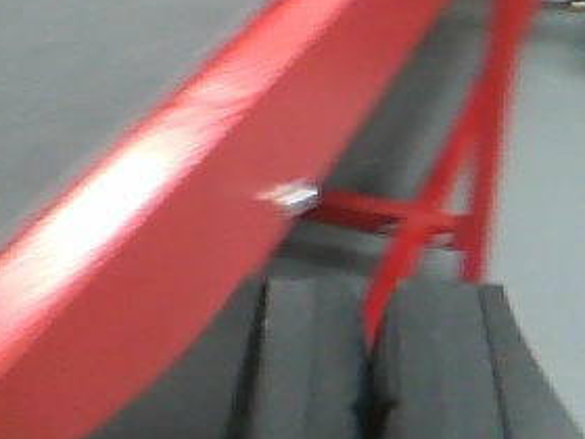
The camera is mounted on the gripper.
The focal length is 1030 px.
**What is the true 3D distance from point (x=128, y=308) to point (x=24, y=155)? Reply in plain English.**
8.4 centimetres or so.

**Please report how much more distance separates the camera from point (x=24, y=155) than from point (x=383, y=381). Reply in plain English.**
28.6 centimetres more distance.

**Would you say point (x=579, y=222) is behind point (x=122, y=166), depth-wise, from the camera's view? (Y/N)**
Y.

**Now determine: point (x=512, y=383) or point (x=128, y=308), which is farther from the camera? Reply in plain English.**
Point (x=128, y=308) is more distant.

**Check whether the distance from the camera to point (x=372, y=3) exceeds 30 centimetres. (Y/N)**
Y.

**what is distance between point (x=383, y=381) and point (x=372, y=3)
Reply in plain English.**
Just about 50.9 centimetres.

